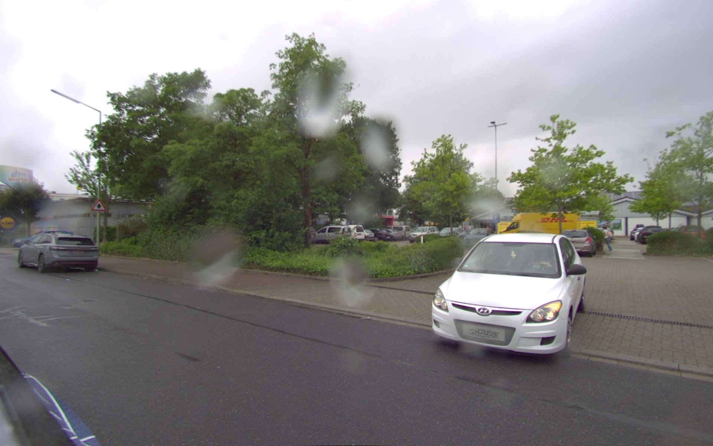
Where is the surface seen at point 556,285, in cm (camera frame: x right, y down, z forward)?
(265, 80, 477)

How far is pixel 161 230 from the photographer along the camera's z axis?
17754 millimetres

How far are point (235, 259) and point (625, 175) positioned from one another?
24.6 m

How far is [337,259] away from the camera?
40.7 ft

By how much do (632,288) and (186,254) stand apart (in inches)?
613

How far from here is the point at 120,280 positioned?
494 inches

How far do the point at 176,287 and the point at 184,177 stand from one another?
6725 millimetres

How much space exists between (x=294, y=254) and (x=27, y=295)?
762cm

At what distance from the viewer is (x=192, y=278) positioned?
40.3 ft

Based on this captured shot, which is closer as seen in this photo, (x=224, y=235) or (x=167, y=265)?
(x=224, y=235)

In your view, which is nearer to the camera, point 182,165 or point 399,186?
point 182,165

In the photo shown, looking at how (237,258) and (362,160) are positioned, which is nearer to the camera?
(237,258)

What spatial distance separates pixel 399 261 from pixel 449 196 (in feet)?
59.6

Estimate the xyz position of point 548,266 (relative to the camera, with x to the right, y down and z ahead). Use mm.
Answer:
(3195, 700, 5983)

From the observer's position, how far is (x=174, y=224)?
1736 cm

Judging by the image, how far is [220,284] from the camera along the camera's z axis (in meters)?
10.9

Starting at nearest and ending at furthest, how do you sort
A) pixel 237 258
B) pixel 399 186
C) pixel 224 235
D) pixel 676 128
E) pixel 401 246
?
1. pixel 401 246
2. pixel 237 258
3. pixel 224 235
4. pixel 676 128
5. pixel 399 186

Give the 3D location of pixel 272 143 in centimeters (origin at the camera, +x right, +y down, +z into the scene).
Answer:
(-275, -265, 1290)

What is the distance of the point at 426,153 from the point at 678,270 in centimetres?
1995

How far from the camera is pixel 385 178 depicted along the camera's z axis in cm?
5330

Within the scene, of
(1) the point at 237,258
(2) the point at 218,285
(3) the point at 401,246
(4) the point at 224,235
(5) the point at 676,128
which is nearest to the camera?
(2) the point at 218,285

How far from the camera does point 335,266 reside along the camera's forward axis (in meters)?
11.2

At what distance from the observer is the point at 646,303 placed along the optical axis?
23.6 ft
